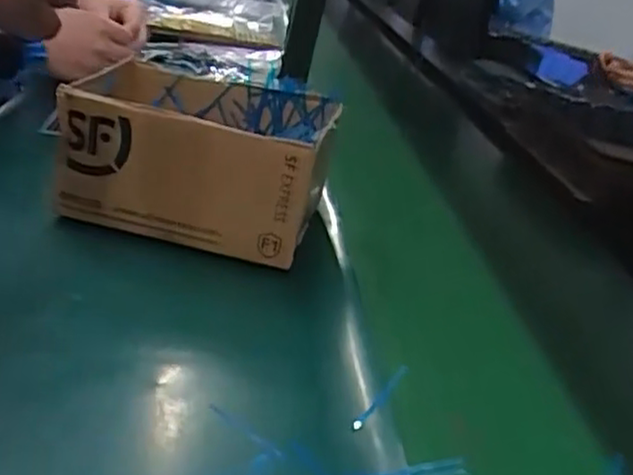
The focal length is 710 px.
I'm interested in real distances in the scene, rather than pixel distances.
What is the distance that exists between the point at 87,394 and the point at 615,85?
167.4 cm

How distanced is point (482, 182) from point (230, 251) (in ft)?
2.231

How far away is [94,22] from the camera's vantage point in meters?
0.763

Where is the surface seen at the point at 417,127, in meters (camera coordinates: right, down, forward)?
(0.198, -0.219, 1.404)

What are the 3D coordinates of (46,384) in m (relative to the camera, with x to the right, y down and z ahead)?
(-0.149, 0.081, 0.386)

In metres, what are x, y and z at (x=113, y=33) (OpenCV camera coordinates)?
(-0.228, -0.230, 0.777)

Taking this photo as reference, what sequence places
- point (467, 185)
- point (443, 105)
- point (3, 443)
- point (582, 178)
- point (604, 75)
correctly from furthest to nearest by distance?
1. point (604, 75)
2. point (443, 105)
3. point (467, 185)
4. point (582, 178)
5. point (3, 443)

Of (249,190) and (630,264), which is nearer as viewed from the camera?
(249,190)

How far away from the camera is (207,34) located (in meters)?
1.261

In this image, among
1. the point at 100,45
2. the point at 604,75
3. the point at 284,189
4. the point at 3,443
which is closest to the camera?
the point at 3,443

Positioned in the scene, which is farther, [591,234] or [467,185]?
[467,185]

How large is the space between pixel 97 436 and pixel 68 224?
24.3 cm

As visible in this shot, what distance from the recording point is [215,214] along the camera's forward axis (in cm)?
52.6

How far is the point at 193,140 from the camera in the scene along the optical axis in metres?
0.507

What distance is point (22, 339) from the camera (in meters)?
0.419

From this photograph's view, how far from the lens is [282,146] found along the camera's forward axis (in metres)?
0.498

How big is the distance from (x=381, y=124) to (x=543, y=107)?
0.330 meters

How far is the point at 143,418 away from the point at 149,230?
20.4 centimetres

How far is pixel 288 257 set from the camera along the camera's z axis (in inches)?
20.99

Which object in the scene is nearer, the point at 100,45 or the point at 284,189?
the point at 284,189

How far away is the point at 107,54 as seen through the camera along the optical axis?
78.6cm

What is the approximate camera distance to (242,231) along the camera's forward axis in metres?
0.528

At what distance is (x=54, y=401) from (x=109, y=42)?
0.511 m
